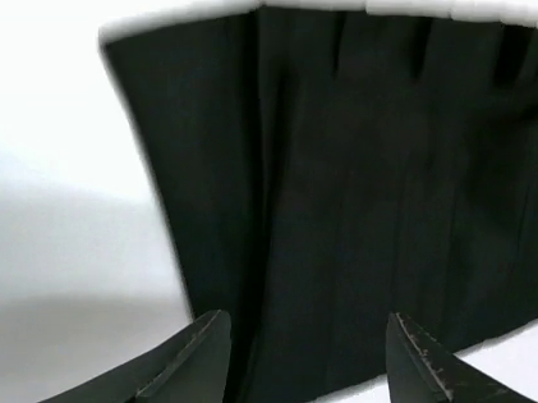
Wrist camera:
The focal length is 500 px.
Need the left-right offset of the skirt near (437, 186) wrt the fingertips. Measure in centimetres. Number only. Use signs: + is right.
7
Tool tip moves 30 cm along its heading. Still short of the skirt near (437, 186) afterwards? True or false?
false
